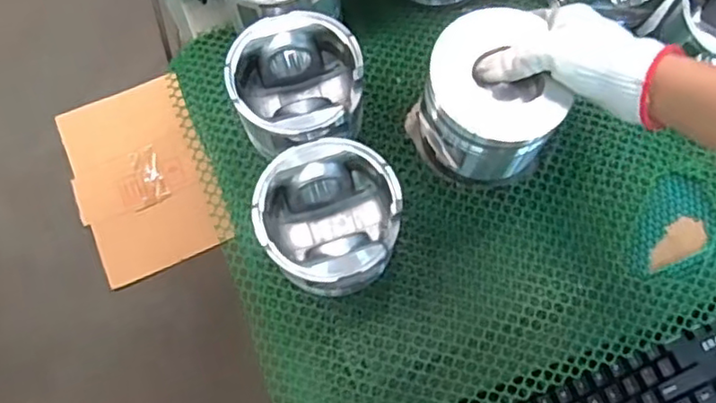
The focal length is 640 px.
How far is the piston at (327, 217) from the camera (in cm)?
52.2
